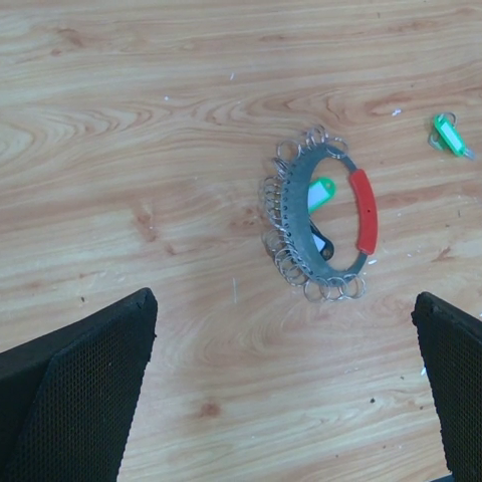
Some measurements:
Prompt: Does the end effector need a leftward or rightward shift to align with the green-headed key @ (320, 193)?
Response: right

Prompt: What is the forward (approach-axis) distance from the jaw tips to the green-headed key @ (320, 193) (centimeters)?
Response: 21.6

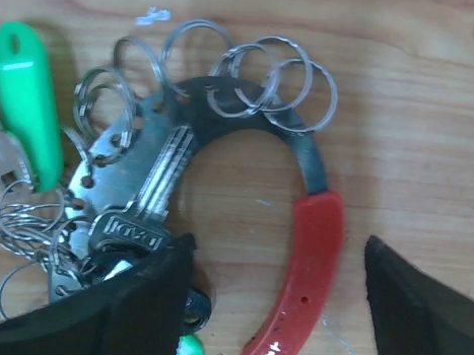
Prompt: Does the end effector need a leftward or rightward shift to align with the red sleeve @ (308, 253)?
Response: right

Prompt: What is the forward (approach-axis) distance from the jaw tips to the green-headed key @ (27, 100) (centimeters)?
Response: 1.7

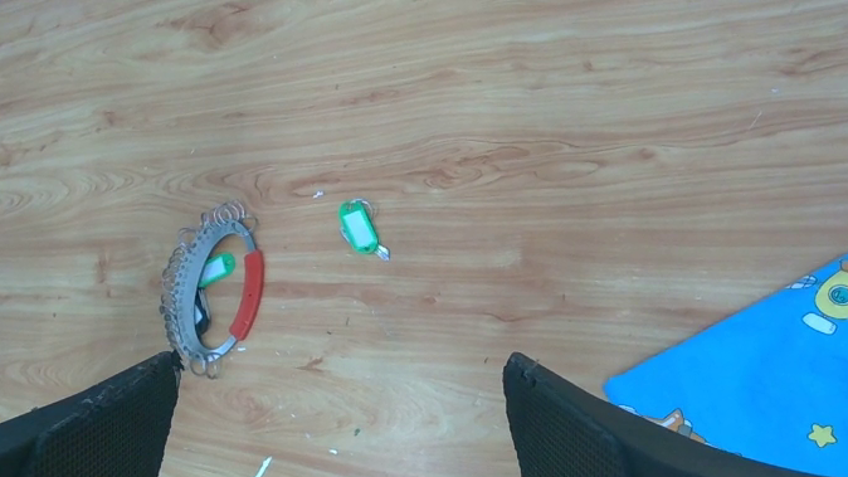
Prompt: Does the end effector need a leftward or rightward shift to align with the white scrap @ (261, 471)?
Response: left

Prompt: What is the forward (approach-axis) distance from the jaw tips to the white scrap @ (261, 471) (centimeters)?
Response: 9.4

